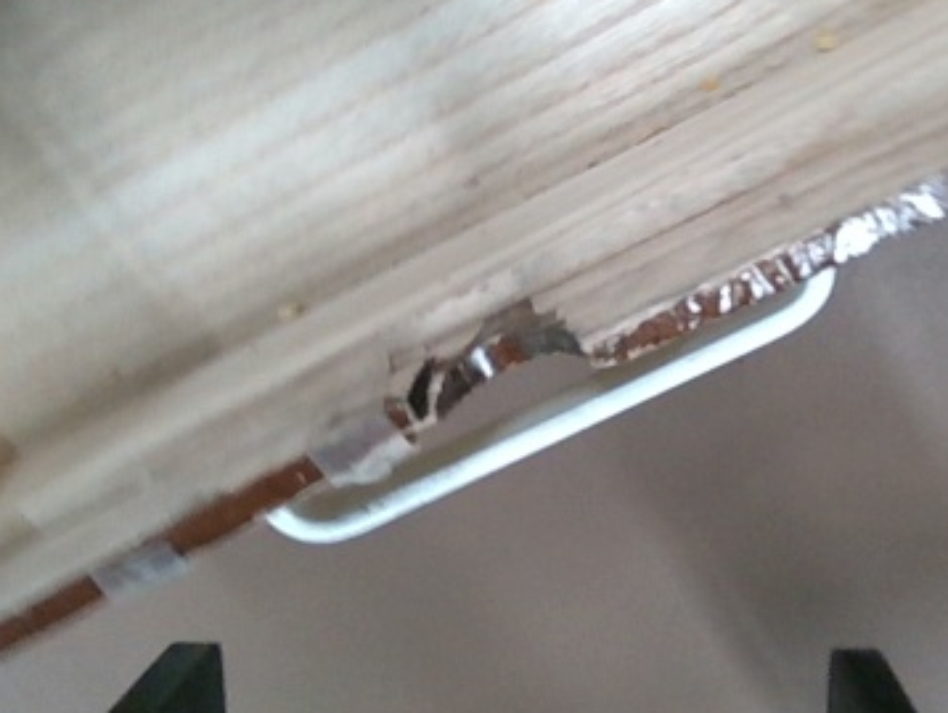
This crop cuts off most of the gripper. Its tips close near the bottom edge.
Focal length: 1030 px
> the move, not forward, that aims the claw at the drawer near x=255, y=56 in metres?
Left: 0.09 m, then up: 0.13 m.
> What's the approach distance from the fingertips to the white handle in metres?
0.14 m.
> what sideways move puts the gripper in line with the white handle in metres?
Left: 0.07 m.
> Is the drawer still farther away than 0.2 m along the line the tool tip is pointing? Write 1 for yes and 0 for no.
0
